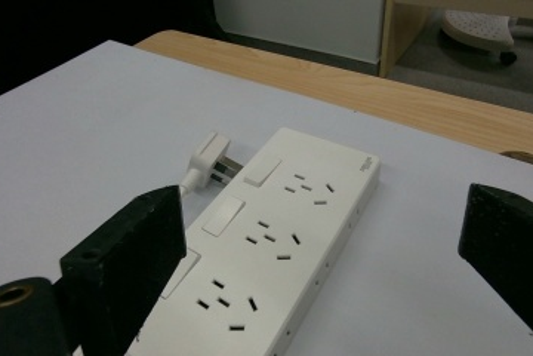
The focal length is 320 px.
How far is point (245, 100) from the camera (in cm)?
33.9
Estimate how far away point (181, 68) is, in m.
0.397
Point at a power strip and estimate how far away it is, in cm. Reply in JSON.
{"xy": [267, 236], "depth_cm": 19.4}
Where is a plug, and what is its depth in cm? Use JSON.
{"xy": [212, 166], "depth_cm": 23.8}
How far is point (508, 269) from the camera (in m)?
0.080
